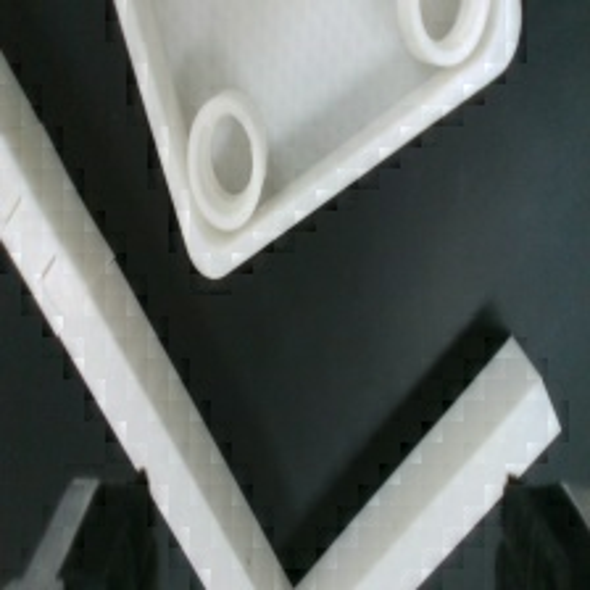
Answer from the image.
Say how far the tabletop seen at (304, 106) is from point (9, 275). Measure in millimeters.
164
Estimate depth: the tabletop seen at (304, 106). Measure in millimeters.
202
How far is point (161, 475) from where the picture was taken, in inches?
8.1
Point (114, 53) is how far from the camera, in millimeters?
198
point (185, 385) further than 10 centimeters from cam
yes
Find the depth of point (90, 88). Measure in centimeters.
20.1
